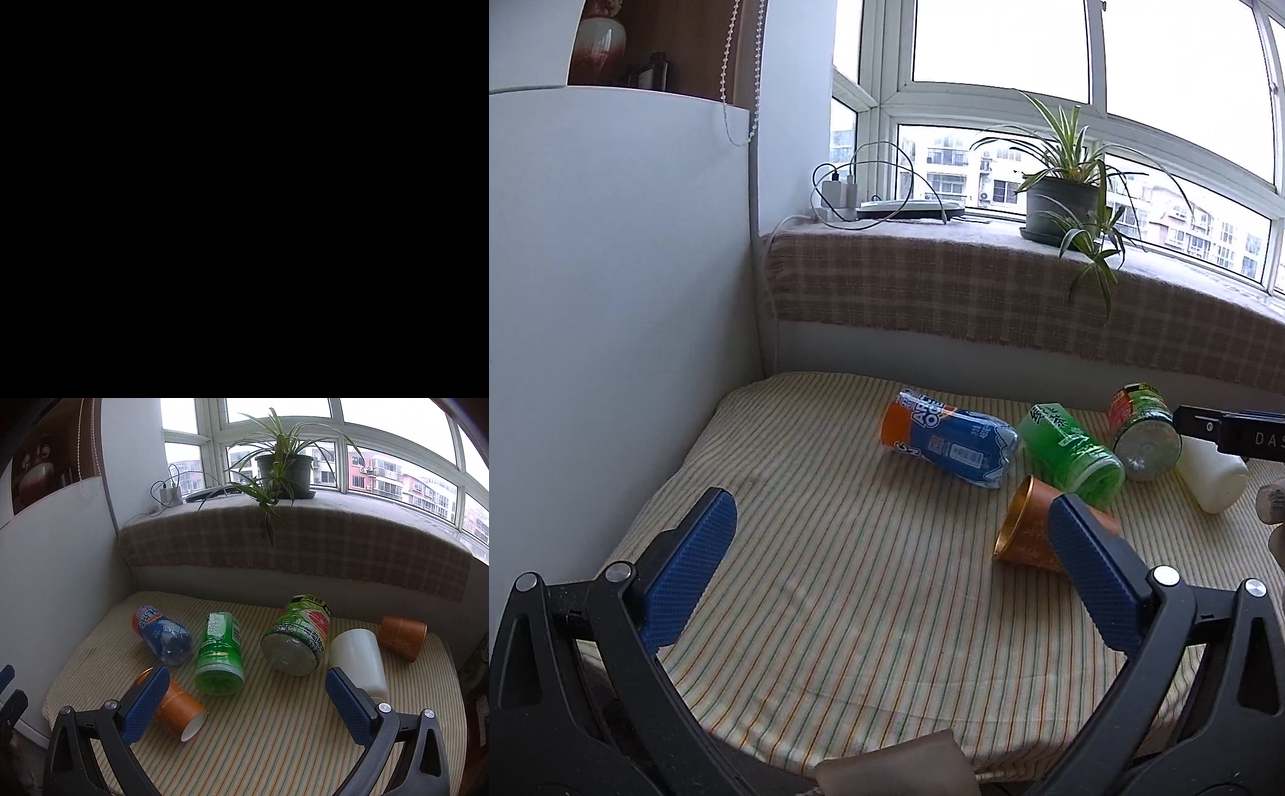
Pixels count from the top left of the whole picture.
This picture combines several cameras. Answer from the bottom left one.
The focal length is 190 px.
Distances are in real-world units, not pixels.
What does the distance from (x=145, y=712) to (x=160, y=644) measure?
195 mm

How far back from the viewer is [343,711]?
7.7cm

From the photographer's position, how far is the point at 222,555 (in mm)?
388

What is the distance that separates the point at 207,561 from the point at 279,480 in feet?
0.768

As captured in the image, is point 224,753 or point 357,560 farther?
point 357,560

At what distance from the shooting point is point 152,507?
1.743 ft

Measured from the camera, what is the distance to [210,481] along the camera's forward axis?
89.9 centimetres

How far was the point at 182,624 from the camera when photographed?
362 millimetres

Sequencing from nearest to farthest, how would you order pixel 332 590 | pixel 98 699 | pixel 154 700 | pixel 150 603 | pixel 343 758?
1. pixel 154 700
2. pixel 343 758
3. pixel 98 699
4. pixel 332 590
5. pixel 150 603

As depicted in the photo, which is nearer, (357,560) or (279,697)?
(279,697)

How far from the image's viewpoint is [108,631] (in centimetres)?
36.3

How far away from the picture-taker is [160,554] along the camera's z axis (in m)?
0.443

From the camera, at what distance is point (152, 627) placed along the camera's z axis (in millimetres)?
272

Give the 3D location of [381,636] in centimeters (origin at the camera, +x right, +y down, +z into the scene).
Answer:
(22.4, 4.2, 24.8)

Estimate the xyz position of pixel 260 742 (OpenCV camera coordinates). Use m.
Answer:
(0.018, 0.157, 0.184)

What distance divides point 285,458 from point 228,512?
15.6 cm

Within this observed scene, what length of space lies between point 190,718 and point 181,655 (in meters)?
0.126
